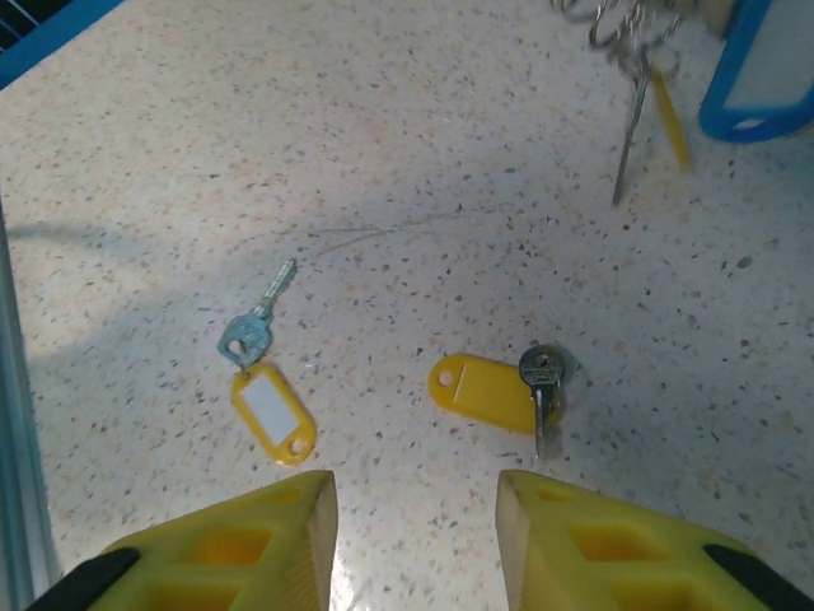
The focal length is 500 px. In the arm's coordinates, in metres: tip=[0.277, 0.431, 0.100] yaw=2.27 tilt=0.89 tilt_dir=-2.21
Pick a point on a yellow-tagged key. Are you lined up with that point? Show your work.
Yellow-tagged key: pixel (481, 388)
Where the gripper would land if lowered straight down: (485, 506)
Error right in the image ~ 0.001 m
Error up in the image ~ 0.041 m
Image right, in the arm's axes = (cos(yaw), sin(yaw)) = (cos(2.27), sin(2.27)) = (-0.644, 0.765)
Image up, in the arm's axes = (-sin(yaw), cos(yaw)) = (-0.765, -0.644)
Move = error right * image right + error up * image up = 0.001 * (-0.644, 0.765) + 0.041 * (-0.765, -0.644) = (-0.032, -0.026) m
Target = tip + move = (0.277, 0.431) + (-0.032, -0.026) = (0.245, 0.405) m
Distance to move = sqrt((-0.032)**2 + (-0.026)**2) = 0.041 m
Lined up (within 0.02 m)? 0.041 >= 0.02, so no
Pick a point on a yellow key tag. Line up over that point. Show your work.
Yellow key tag: pixel (284, 427)
Where the gripper would land if lowered straight down: (485, 506)
Error right in the image ~ -0.080 m
Error up in the image ~ 0.031 m
Image right, in the arm's axes = (cos(yaw), sin(yaw)) = (cos(2.27), sin(2.27)) = (-0.644, 0.765)
Image up, in the arm's axes = (-sin(yaw), cos(yaw)) = (-0.765, -0.644)
Move = error right * image right + error up * image up = -0.080 * (-0.644, 0.765) + 0.031 * (-0.765, -0.644) = (0.028, -0.081) m
Target = tip + move = (0.277, 0.431) + (0.028, -0.081) = (0.305, 0.350) m
Distance to move = sqrt(0.028**2 + (-0.081)**2) = 0.086 m
Lined up before moving (within 0.02 m)? 0.086 >= 0.02, so no
